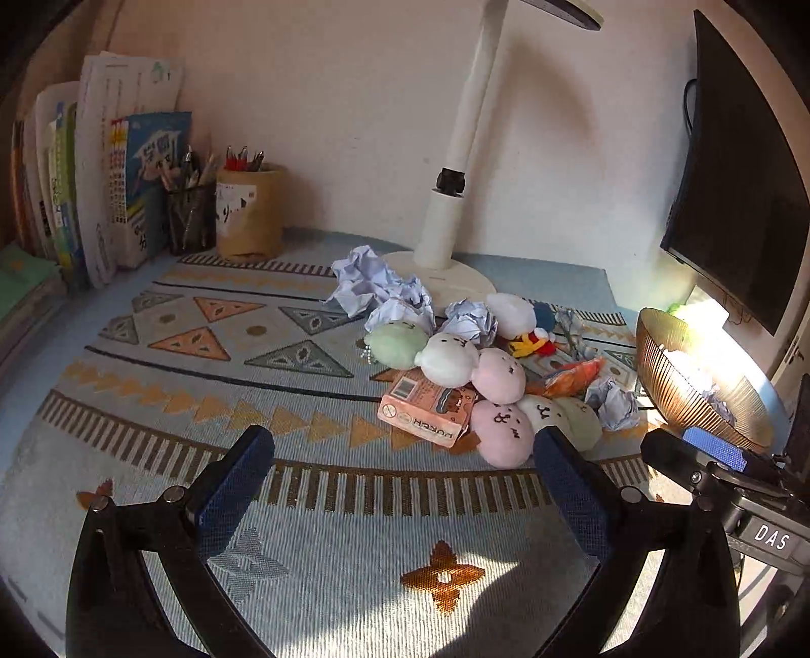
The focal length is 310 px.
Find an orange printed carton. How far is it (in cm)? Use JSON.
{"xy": [414, 405], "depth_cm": 19.3}
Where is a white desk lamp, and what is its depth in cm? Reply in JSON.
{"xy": [448, 279], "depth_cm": 37.4}
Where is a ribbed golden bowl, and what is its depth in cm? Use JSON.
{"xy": [662, 371], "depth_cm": 22.3}
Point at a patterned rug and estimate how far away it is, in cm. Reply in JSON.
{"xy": [341, 558], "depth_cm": 12.3}
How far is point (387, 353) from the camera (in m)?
0.200
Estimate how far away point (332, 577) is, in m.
0.113
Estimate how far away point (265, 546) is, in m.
0.117
